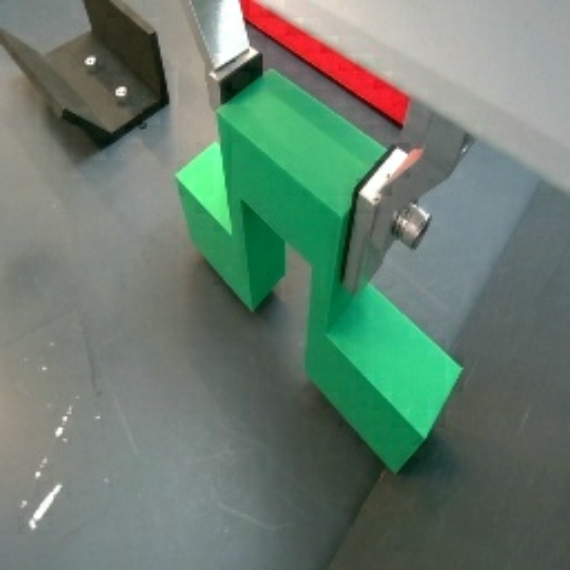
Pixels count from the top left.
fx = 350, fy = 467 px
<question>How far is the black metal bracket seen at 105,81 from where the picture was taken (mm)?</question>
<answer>Approximately 312 mm</answer>
